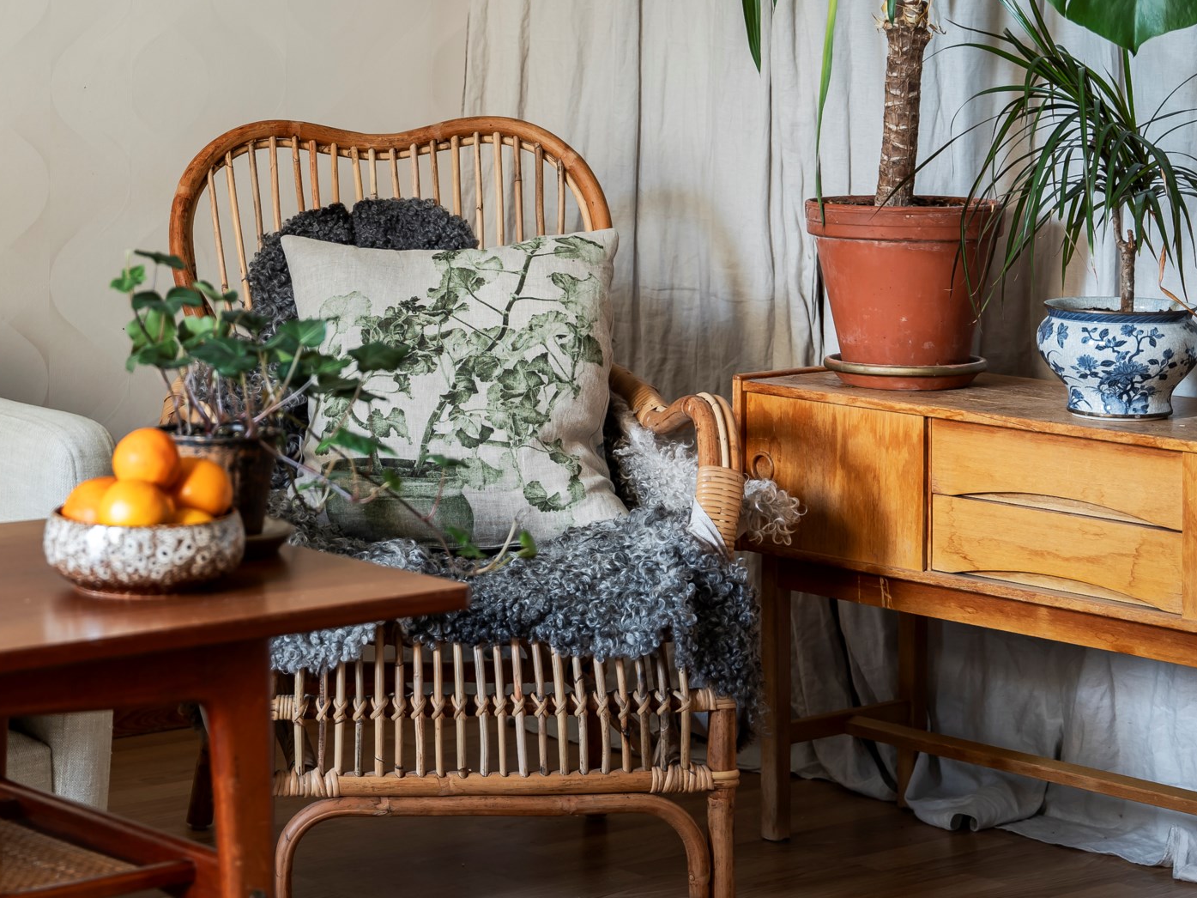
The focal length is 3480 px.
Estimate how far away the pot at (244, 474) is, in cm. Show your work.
Endpoints: (178, 450), (276, 451)
Real size ≈ 9.6 cm
Apparent size = √((276 − 178)² + (451 − 450)²) = 98 px
Depth = focal length × real size ÷ apparent size = 3480 × 9.6 ÷ 98 = 340.9 cm
